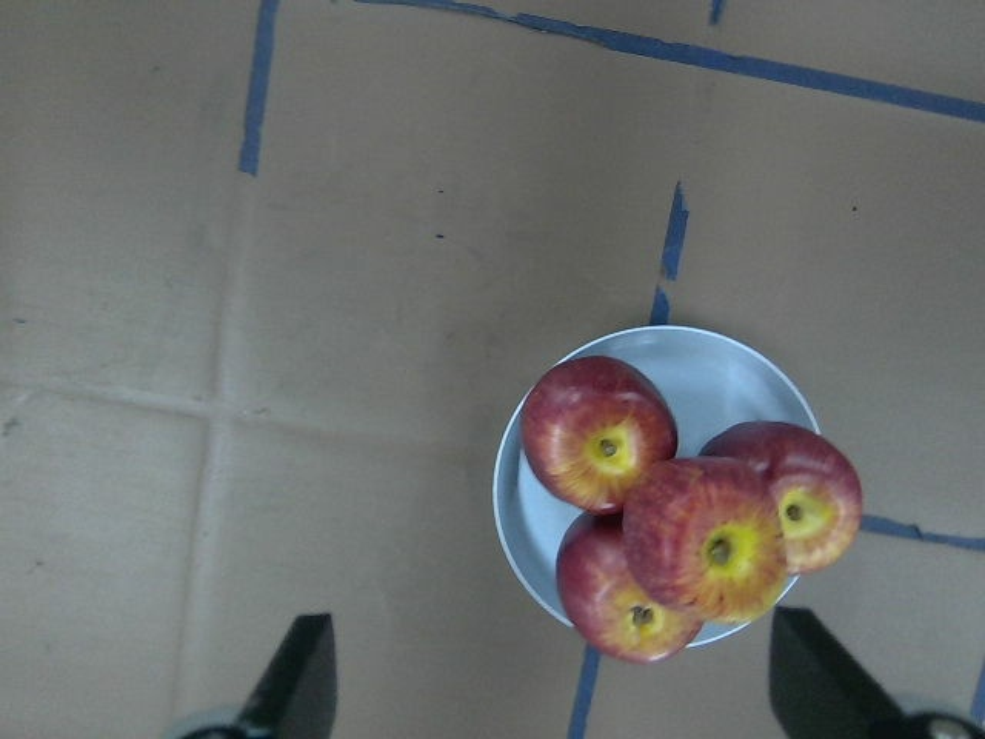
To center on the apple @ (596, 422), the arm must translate right.
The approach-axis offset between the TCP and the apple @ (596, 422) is 176 millimetres.
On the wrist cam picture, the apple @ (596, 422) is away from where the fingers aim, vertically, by 16 millimetres up.
